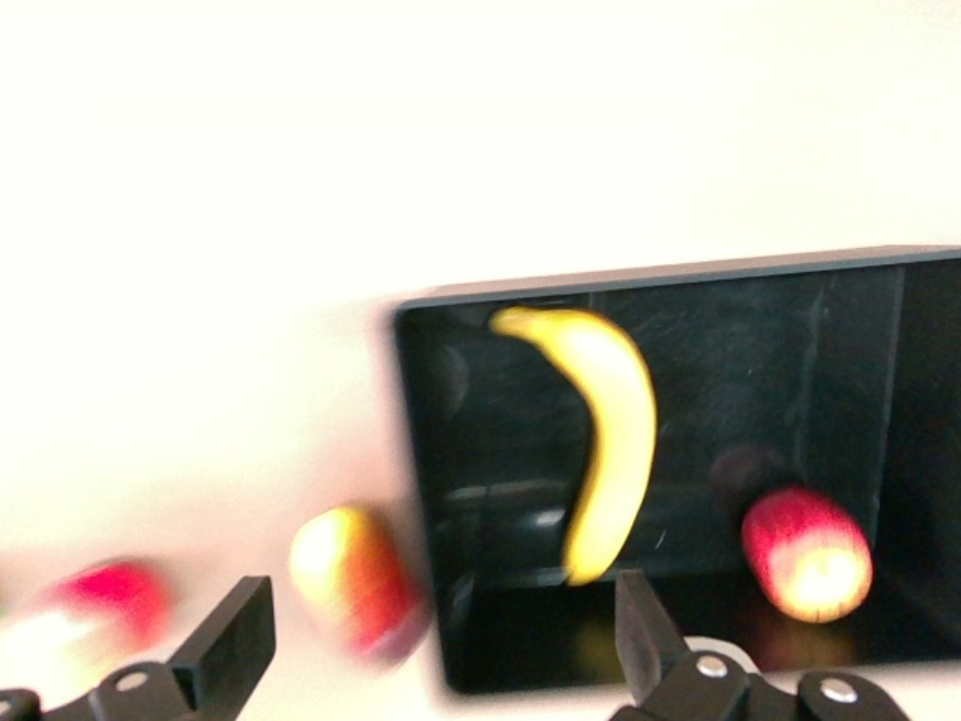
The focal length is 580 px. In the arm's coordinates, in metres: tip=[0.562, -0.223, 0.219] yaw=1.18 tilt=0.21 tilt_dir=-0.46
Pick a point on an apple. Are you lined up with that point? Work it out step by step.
Apple: pixel (808, 553)
Spot straight below the gripper: (473, 360)
Error right in the image: about 0.203 m
Error up in the image: about -0.107 m
Image right, in the arm's axes = (cos(yaw), sin(yaw)) = (cos(1.18), sin(1.18)) = (0.381, 0.925)
Image up, in the arm's axes = (-sin(yaw), cos(yaw)) = (-0.925, 0.381)
Move = error right * image right + error up * image up = 0.203 * (0.381, 0.925) + (-0.107) * (-0.925, 0.381) = (0.176, 0.147) m
Goal = tip + move = (0.562, -0.223) + (0.176, 0.147) = (0.738, -0.076) m
Length of the move = sqrt(0.176^2 + 0.147^2) = 0.229 m
Lined up (within 0.02 m)? 0.229 >= 0.02, so no
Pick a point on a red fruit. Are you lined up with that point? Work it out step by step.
Red fruit: pixel (107, 603)
Spot straight below the gripper: (473, 360)
Error right in the image: about -0.246 m
Error up in the image: about -0.151 m
Image right, in the arm's axes = (cos(yaw), sin(yaw)) = (cos(1.18), sin(1.18)) = (0.381, 0.925)
Image up, in the arm's axes = (-sin(yaw), cos(yaw)) = (-0.925, 0.381)
Move = error right * image right + error up * image up = -0.246 * (0.381, 0.925) + (-0.151) * (-0.925, 0.381) = (0.046, -0.285) m
Goal = tip + move = (0.562, -0.223) + (0.046, -0.285) = (0.608, -0.508) m
Length of the move = sqrt(0.046^2 + (-0.285)^2) = 0.289 m
Lined up (within 0.02 m)? 0.289 >= 0.02, so no
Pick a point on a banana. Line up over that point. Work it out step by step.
Banana: pixel (613, 436)
Spot straight below the gripper: (473, 360)
Error right in the image: about 0.085 m
Error up in the image: about -0.038 m
Image right, in the arm's axes = (cos(yaw), sin(yaw)) = (cos(1.18), sin(1.18)) = (0.381, 0.925)
Image up, in the arm's axes = (-sin(yaw), cos(yaw)) = (-0.925, 0.381)
Move = error right * image right + error up * image up = 0.085 * (0.381, 0.925) + (-0.038) * (-0.925, 0.381) = (0.068, 0.064) m
Goal = tip + move = (0.562, -0.223) + (0.068, 0.064) = (0.630, -0.159) m
Length of the move = sqrt(0.068^2 + 0.064^2) = 0.093 m
Lined up to begin with (within 0.02 m)? 0.093 >= 0.02, so no
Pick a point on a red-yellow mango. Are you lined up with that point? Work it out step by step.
Red-yellow mango: pixel (355, 585)
Spot straight below the gripper: (473, 360)
Error right in the image: about -0.078 m
Error up in the image: about -0.134 m
Image right, in the arm's axes = (cos(yaw), sin(yaw)) = (cos(1.18), sin(1.18)) = (0.381, 0.925)
Image up, in the arm's axes = (-sin(yaw), cos(yaw)) = (-0.925, 0.381)
Move = error right * image right + error up * image up = -0.078 * (0.381, 0.925) + (-0.134) * (-0.925, 0.381) = (0.094, -0.123) m
Goal = tip + move = (0.562, -0.223) + (0.094, -0.123) = (0.656, -0.346) m
Length of the move = sqrt(0.094^2 + (-0.123)^2) = 0.155 m
Lined up (within 0.02 m)? 0.155 >= 0.02, so no
